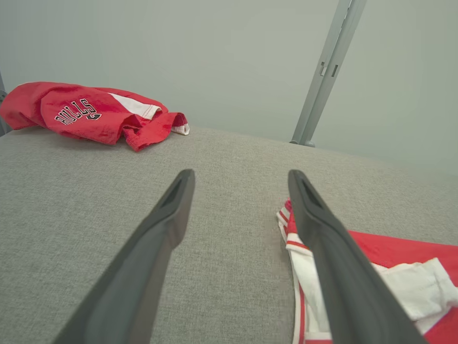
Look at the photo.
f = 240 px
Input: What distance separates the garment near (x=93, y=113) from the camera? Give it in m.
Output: 0.337 m
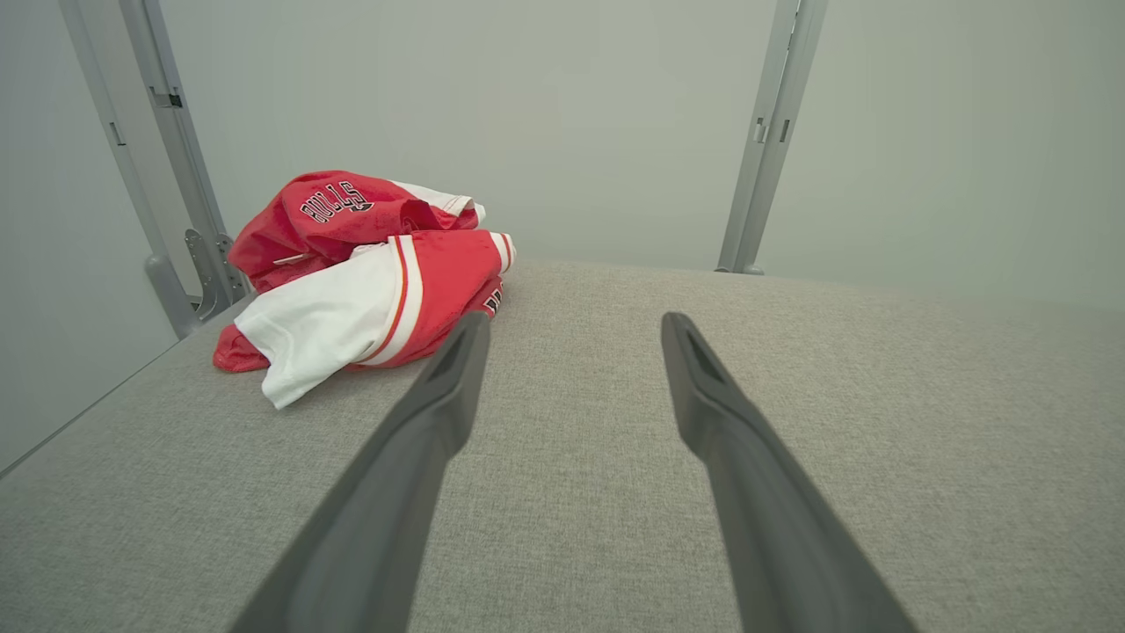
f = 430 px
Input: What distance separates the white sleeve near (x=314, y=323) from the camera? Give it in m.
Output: 0.276 m
